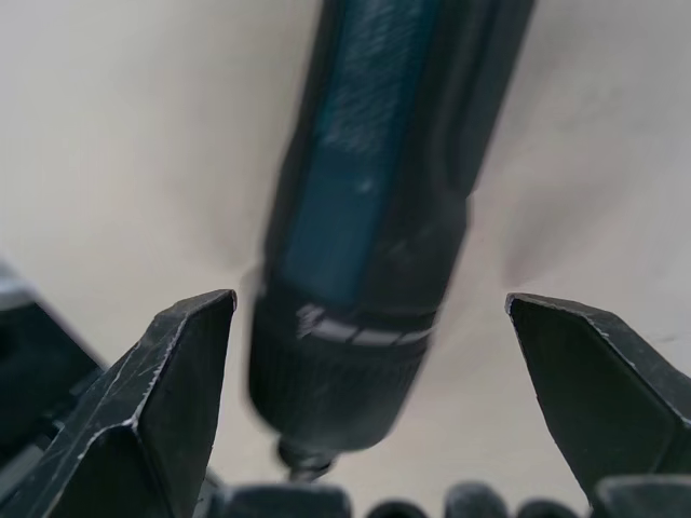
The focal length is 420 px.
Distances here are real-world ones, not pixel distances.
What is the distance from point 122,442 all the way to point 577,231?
101 mm

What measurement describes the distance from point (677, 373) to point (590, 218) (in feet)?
0.150

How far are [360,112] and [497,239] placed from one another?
0.165 feet

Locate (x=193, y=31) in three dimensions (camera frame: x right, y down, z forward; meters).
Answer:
(-0.034, -0.050, 0.094)

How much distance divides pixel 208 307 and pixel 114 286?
4.6 cm

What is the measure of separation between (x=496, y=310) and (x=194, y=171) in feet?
0.269

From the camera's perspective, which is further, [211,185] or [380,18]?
[211,185]

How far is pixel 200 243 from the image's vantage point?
10.9 cm

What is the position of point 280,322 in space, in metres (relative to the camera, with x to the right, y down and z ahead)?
(-0.012, 0.013, 0.081)

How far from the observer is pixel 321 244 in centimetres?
7.7

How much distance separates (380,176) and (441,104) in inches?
0.61

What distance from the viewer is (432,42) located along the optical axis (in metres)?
0.066

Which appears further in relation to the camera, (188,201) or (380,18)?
(188,201)

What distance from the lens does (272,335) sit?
0.082 metres

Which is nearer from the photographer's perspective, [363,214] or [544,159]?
[363,214]

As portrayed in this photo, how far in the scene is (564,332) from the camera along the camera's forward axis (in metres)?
0.080

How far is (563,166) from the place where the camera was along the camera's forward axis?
96 millimetres

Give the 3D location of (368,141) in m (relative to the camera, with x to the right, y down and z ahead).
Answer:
(0.004, -0.019, 0.071)

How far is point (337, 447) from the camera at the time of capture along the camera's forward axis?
88 millimetres

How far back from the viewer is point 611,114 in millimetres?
92

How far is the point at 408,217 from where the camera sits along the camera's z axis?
7.6 cm
